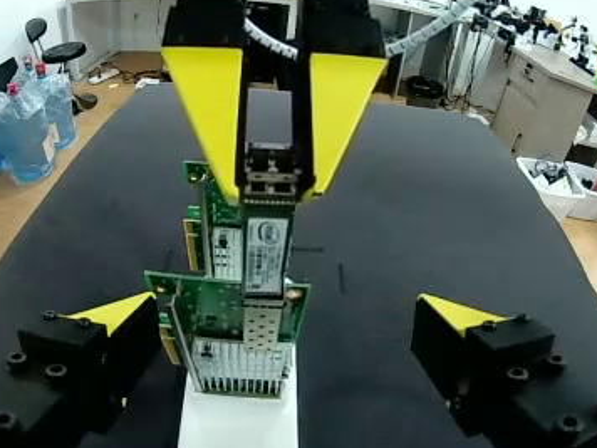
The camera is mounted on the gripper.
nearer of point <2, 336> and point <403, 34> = point <2, 336>
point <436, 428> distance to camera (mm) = 226
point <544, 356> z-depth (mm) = 69
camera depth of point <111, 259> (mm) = 305
